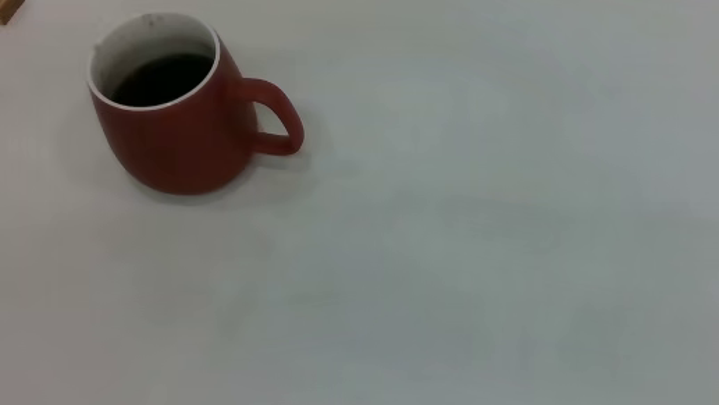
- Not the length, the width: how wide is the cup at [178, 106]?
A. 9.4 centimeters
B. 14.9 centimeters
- A
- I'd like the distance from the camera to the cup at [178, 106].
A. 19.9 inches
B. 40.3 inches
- A
